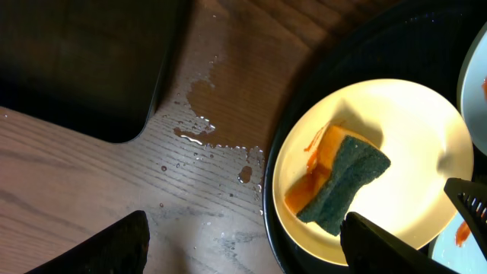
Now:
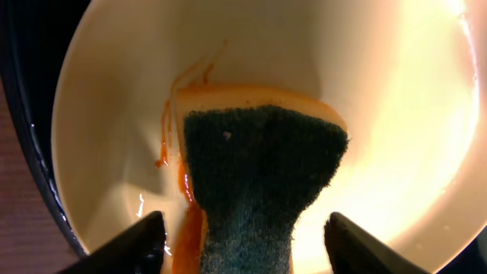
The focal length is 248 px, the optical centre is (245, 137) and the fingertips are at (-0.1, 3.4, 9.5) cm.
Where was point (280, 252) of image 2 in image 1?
[349, 198]
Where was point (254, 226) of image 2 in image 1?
[341, 186]
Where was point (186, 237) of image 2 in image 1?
[303, 185]
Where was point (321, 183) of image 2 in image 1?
[376, 176]
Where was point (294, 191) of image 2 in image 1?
[365, 175]
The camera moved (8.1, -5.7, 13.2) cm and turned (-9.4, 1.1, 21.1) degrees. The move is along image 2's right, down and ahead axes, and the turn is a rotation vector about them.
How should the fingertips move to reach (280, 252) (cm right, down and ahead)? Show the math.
Same point in image 1: (349, 198)
Lens distortion: small
Without the rotation = (349, 198) rotated by (9.4, -1.1, -21.1) degrees = (349, 117)
Parallax in y = 117 - 252 = -135 px
Pixels from centre = 117 - 137 = -20 px
Depth = (focal length · move down - pixels from centre · move ahead) / parallax = (248 · (-5.7) - (-20) · 13.2) / (-135) = (-1413.6 - (-264)) / (-135) = -1149.6 / (-135) = 8.5 cm
Right of the camera = (x - centre x) · depth / focal length = (280 - 245) · 8.5 / 248 = 1.2 cm
Down from the camera = (y - centre y) · depth / focal length = (252 - 137) · 8.5 / 248 = 3.9 cm
From the fingertips = (right, down, depth) - fingertips = (1.2, 3.9, 8.5) - (-0.1, 3.4, 9.5) = (1.3, 0.5, -1.0) cm
Would the fingertips close on that exact spot? yes
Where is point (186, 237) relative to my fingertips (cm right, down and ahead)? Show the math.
Same point in image 1: (303, 185)
Lens distortion: small
Without the rotation = (303, 185) rotated by (9.4, -1.1, -21.1) degrees = (303, 122)
Parallax in x = 303 - 186 = 117 px
Pixels from centre = 303 - 245 = 58 px
Depth = (focal length · move right - pixels from centre · move ahead) / parallax = (248 · 8.1 - 58 · 13.2) / 117 = (2008.8 - 765.6) / 117 = 1243.2 / 117 = 10.6 cm
Right of the camera = (x - centre x) · depth / focal length = (186 - 245) · 10.6 / 248 = -2.5 cm
Down from the camera = (y - centre y) · depth / focal length = (237 - 137) · 10.6 / 248 = 4.3 cm
From the fingertips = (right, down, depth) - fingertips = (-2.5, 4.3, 10.6) - (-0.1, 3.4, 9.5) = (-2.4, 0.9, 1.1) cm
Would the fingertips close on that exact spot? maybe
